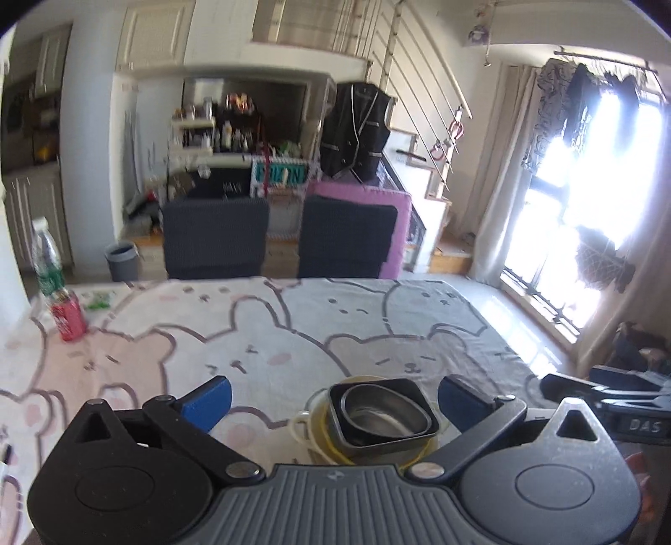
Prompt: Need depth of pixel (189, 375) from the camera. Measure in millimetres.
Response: around 487 millimetres

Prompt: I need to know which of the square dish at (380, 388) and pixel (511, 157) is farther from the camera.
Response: pixel (511, 157)

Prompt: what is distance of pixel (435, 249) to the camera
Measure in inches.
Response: around 108.4 inches

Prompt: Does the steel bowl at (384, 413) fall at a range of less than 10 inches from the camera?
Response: no

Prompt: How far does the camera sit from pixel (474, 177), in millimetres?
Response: around 2852 millimetres

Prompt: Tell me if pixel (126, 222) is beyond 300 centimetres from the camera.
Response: no

